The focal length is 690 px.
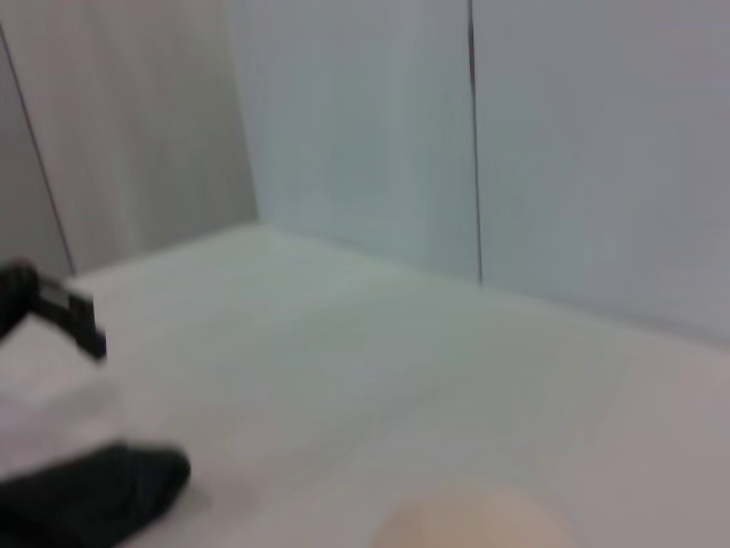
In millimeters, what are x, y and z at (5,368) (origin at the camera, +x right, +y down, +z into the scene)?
(-311, 78, 591)

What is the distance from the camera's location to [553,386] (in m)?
0.47

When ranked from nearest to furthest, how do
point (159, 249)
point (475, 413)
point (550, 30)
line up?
1. point (475, 413)
2. point (550, 30)
3. point (159, 249)

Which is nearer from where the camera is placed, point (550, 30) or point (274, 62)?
point (550, 30)

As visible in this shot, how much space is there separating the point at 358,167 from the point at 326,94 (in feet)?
0.28

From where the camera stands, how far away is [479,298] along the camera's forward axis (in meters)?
0.61

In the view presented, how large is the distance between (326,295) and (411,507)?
1.012 ft

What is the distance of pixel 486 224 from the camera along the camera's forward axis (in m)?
0.63

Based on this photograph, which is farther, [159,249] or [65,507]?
[159,249]

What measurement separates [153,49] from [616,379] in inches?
44.23

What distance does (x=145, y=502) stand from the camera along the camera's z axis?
0.38 metres

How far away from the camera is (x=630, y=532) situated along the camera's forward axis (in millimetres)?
341

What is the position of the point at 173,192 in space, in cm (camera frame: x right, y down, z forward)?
(-41.2, -17.4, 144.0)

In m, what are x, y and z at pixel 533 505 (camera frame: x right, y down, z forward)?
(0.085, 0.120, 0.366)

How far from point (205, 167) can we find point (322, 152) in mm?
592

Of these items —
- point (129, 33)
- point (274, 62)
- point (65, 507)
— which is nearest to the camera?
point (65, 507)

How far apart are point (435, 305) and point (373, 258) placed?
0.463 feet

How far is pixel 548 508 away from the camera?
362 mm

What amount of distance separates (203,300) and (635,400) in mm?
410

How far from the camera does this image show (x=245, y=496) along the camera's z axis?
40.0 cm

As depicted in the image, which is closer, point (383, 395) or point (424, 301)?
point (383, 395)

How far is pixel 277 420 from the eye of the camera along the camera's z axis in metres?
0.47

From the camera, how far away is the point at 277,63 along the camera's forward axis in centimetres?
79.1
